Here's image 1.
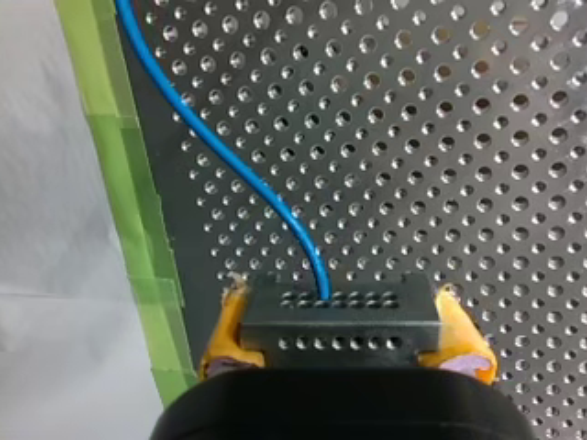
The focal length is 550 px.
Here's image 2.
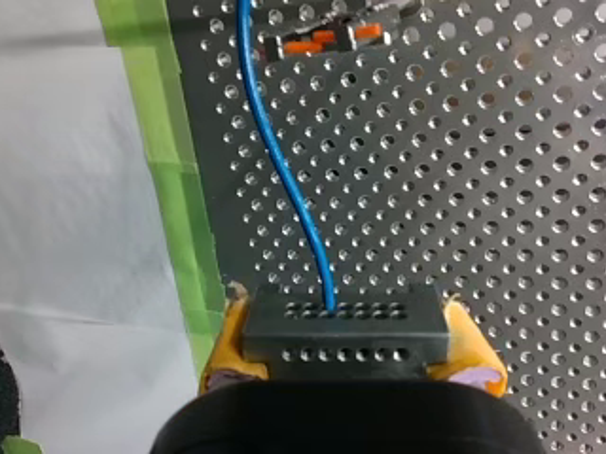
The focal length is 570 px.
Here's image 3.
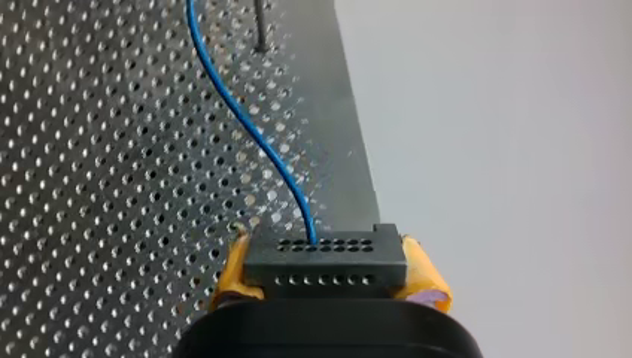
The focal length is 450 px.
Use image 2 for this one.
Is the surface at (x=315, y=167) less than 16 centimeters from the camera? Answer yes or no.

no

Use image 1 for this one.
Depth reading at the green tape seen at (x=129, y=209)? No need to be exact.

Its depth is about 41 centimeters.

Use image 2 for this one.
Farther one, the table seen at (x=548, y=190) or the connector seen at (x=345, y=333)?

The table is farther.

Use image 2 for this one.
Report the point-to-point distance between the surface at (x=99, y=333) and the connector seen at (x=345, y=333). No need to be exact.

I get 48 centimeters.

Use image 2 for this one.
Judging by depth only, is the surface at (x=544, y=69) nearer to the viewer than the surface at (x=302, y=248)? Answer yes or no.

yes

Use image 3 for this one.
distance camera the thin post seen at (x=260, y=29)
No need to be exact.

It's about 39 centimeters away.

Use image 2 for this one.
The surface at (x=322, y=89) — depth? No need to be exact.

Approximately 36 centimeters.

